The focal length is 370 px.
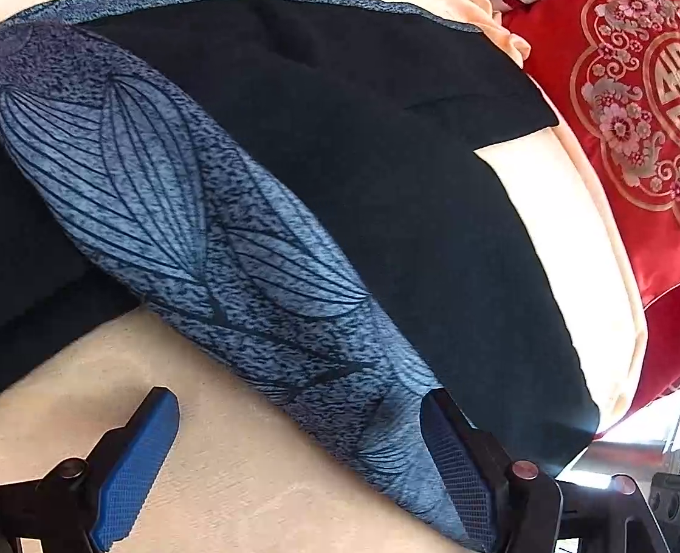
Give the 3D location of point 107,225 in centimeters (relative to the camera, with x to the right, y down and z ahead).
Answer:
(-7.2, -1.7, 10.1)

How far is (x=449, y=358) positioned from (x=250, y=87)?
0.15 m

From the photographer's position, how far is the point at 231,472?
0.12 meters

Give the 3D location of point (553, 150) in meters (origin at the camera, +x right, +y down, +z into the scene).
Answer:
(0.205, -0.119, 0.299)

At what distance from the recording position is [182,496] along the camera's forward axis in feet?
0.36

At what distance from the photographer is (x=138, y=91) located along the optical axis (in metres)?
0.10

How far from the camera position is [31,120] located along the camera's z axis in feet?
0.29

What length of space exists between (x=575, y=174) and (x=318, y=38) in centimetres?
27.5

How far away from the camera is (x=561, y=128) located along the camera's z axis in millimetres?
313

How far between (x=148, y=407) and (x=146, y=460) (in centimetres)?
1.6

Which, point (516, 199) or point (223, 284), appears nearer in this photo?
point (223, 284)

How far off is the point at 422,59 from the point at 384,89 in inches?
2.50

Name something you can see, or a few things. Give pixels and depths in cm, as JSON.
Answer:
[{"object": "blue-grey leaf-patterned waistband panel", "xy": [188, 217], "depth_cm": 10.9}]

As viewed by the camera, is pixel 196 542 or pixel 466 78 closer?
pixel 196 542

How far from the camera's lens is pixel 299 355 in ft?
0.40

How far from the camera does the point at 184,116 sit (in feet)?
0.35

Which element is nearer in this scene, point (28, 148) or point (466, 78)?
point (28, 148)

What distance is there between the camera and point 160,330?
0.12 m
